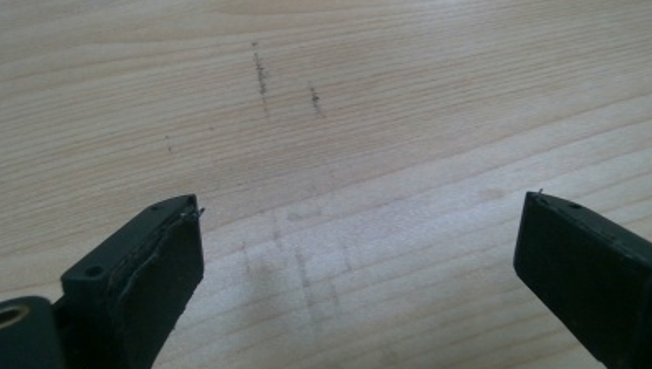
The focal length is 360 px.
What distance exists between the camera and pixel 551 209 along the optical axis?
82 millimetres

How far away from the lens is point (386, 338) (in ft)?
0.389

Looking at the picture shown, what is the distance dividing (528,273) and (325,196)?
0.072 meters

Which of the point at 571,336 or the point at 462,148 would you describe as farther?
the point at 462,148

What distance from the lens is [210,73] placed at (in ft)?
0.533

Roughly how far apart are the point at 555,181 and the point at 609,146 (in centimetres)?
2.7

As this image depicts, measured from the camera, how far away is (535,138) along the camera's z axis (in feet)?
0.467

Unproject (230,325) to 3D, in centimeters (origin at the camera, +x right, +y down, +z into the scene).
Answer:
(-3.3, 4.9, 12.3)

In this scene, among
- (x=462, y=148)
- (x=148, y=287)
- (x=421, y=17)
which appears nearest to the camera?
(x=148, y=287)

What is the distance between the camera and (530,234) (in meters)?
0.090

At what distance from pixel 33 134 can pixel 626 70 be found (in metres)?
0.257

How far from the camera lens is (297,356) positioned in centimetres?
11.8

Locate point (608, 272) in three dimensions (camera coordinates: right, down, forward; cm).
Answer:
(5.4, 1.7, 6.9)

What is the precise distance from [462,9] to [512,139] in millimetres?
70

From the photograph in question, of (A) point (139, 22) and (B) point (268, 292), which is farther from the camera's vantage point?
(A) point (139, 22)

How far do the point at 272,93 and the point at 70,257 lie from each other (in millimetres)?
103

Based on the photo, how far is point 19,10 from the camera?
0.183 metres

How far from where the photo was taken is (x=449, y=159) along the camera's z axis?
0.462ft

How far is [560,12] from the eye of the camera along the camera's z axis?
16.4 cm

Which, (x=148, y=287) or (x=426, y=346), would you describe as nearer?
(x=148, y=287)

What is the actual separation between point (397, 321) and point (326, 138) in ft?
0.244

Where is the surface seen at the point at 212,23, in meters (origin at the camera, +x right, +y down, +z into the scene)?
(-0.055, -0.078, 0.173)

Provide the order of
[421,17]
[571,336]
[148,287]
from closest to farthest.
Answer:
1. [148,287]
2. [571,336]
3. [421,17]
